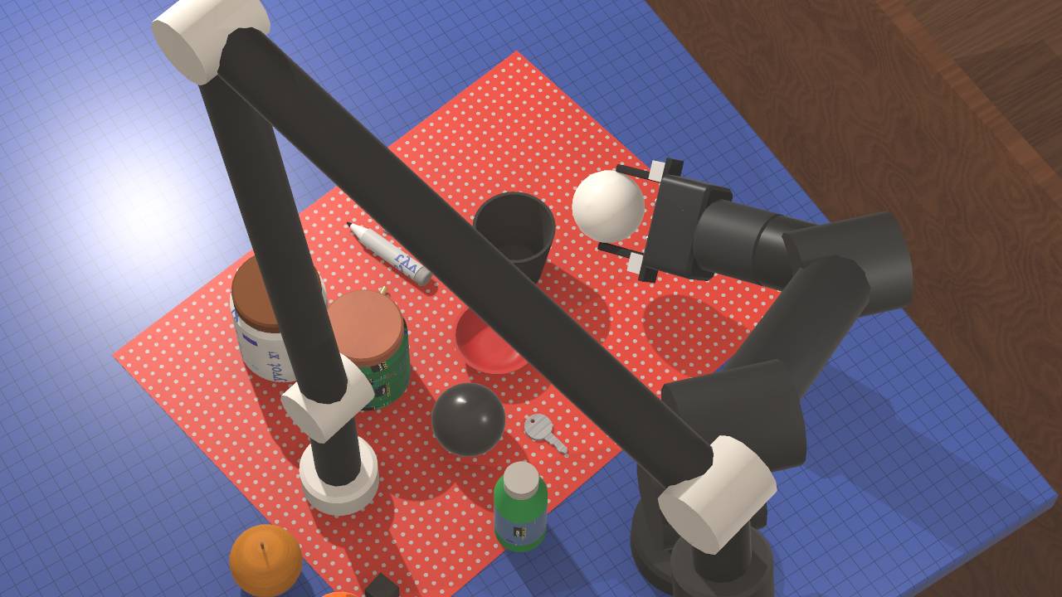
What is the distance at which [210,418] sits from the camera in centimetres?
200.6

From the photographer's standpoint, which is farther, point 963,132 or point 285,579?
point 963,132

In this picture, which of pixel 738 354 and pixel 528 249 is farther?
pixel 528 249

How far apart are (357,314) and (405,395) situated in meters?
0.111

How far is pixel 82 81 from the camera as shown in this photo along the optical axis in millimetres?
2186

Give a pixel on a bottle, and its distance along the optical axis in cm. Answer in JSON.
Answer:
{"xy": [520, 507], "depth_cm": 187.4}

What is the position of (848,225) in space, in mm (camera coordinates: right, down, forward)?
(265, -61, 1838)

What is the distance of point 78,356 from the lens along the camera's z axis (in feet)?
6.681

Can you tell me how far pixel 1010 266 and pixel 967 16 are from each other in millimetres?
1314

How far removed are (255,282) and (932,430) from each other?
24.75 inches

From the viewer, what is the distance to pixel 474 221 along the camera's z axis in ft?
6.634

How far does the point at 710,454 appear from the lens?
142.2 centimetres

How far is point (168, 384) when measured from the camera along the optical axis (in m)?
2.023

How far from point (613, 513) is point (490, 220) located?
0.984 ft

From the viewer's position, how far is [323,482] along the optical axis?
6.359 ft

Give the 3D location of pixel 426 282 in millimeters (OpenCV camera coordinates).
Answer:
(-98, -15, 2074)

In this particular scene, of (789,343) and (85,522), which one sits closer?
(789,343)

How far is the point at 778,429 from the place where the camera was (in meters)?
1.634
